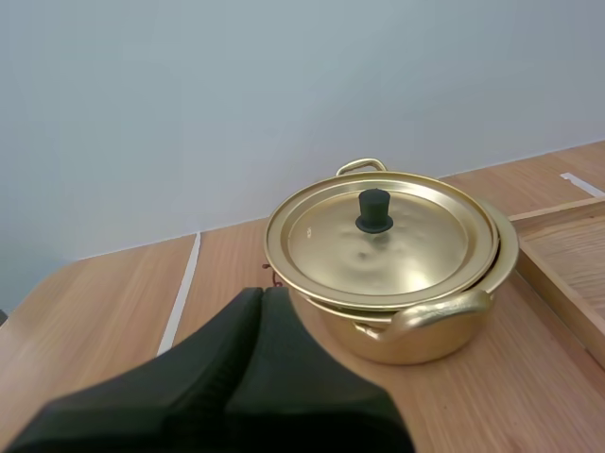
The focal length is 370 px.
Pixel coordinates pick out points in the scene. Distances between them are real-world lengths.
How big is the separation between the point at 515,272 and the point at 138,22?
0.428m

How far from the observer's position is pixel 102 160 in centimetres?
43.8

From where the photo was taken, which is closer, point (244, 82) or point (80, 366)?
point (80, 366)

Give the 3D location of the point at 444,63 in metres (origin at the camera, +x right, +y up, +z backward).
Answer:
(0.151, 0.181, -0.407)

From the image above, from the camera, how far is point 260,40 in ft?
1.250

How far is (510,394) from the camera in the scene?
0.741ft

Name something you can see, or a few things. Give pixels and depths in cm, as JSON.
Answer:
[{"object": "pot", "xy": [359, 337], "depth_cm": 23.9}]

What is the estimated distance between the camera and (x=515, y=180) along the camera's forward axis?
0.435 metres

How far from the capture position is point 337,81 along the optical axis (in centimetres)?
40.9

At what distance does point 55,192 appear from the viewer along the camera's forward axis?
455 mm

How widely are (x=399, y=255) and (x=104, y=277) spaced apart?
38.1 centimetres

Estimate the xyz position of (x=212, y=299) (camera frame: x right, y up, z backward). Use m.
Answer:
(-0.098, -0.075, -0.371)

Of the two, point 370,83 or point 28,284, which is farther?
point 28,284

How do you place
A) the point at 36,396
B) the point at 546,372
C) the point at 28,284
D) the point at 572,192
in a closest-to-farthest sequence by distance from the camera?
the point at 546,372 → the point at 36,396 → the point at 572,192 → the point at 28,284

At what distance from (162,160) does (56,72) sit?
136 millimetres

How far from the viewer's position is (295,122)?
1.410 ft

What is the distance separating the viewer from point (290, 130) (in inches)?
17.13

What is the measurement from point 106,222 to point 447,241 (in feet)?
1.408
